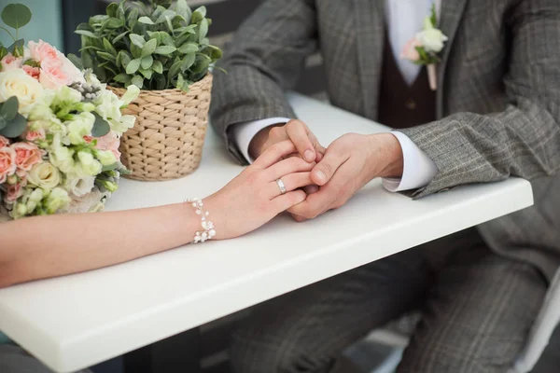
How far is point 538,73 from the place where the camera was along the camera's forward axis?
53.6 inches

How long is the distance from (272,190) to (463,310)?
626 mm

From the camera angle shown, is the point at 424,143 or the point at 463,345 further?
the point at 463,345

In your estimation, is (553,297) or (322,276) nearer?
(322,276)

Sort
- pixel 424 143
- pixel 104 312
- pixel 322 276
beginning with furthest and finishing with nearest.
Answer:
1. pixel 424 143
2. pixel 322 276
3. pixel 104 312

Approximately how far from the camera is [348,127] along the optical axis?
148 cm

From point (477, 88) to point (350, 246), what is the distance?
2.22ft

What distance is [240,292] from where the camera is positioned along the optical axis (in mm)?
933

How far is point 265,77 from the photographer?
1.55m

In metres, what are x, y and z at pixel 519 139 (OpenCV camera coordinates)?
(0.42, -0.08, 1.28)

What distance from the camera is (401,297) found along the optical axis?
1696mm

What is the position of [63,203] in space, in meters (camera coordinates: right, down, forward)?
(-0.29, 0.02, 0.99)

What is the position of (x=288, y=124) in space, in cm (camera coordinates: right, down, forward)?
(1, -10, 120)

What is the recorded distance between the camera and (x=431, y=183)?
3.81 ft

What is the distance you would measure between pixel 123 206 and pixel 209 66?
10.7 inches

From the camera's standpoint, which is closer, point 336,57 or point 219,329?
point 336,57

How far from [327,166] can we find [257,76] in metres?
0.46

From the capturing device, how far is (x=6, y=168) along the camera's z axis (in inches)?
36.3

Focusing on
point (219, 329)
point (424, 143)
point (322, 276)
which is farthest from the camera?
point (219, 329)

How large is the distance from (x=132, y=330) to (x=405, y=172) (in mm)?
526

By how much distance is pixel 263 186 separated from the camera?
1.09 m

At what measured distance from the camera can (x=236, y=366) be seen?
1.63 m

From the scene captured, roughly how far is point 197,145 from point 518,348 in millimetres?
777
